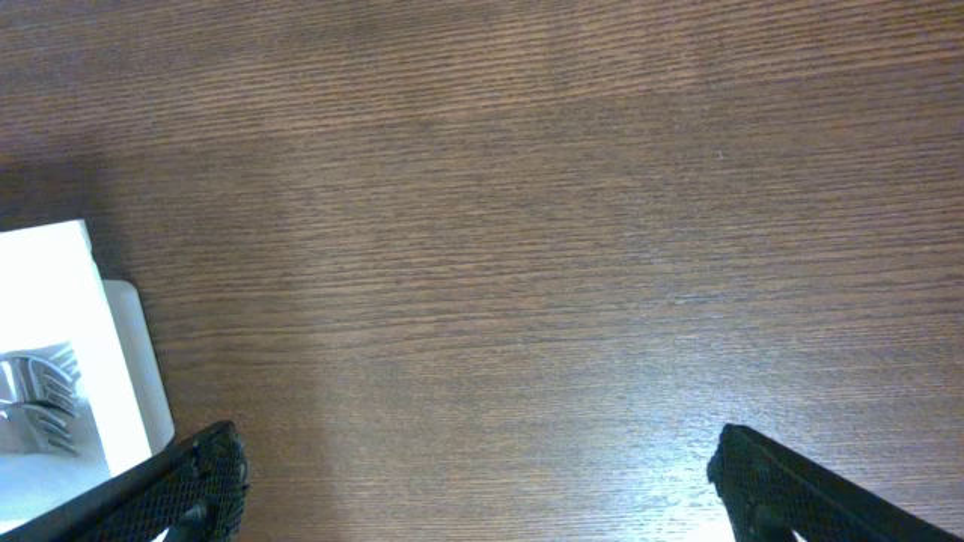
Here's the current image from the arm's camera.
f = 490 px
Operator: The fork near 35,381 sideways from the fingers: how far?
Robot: left 21.1 centimetres
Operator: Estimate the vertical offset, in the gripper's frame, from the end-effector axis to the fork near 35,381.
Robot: down 7.3 centimetres
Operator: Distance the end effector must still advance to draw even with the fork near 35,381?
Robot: 11.4 centimetres
